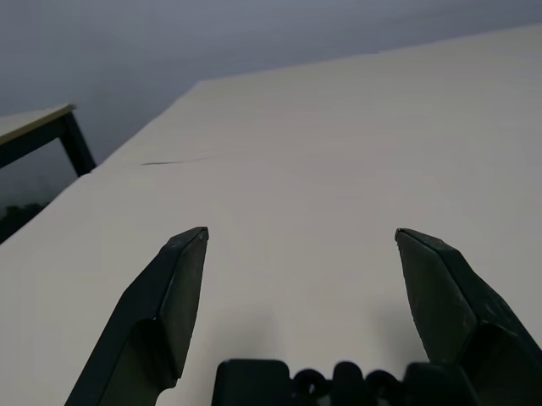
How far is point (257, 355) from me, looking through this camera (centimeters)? The depth is 15.4 cm.
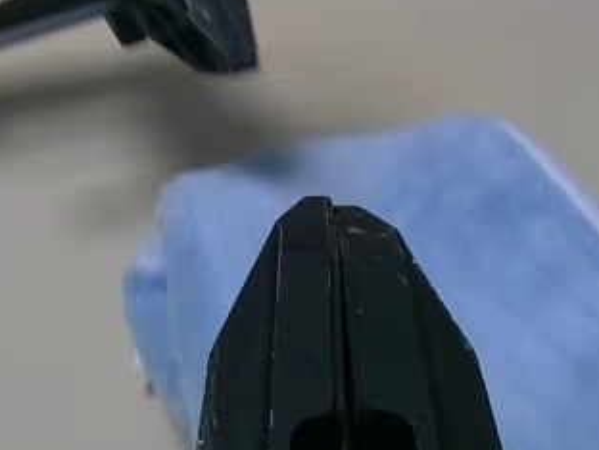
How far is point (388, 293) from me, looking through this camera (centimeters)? The depth is 10.3 cm.
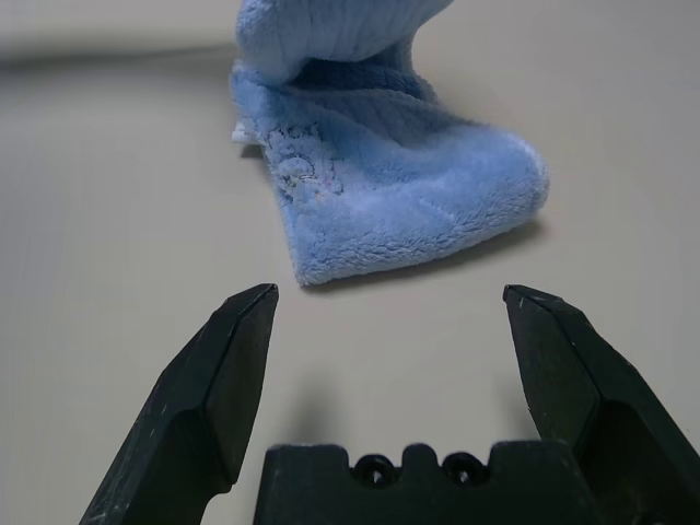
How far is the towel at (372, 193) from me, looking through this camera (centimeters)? The depth is 18.9 cm.
